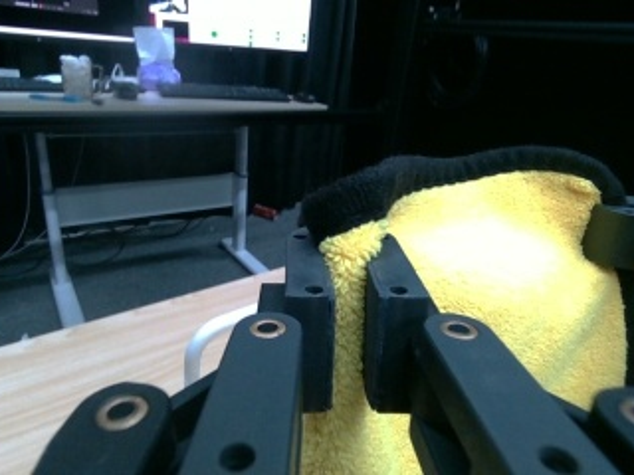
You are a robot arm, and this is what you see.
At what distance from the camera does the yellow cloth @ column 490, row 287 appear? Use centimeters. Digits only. 13.2
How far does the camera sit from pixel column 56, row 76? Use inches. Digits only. 53.3
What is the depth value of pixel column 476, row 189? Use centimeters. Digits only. 15.2
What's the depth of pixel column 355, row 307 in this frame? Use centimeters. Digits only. 9.2
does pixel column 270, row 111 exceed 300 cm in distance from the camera no
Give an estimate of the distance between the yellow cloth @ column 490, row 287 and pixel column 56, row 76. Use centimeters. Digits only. 161.2
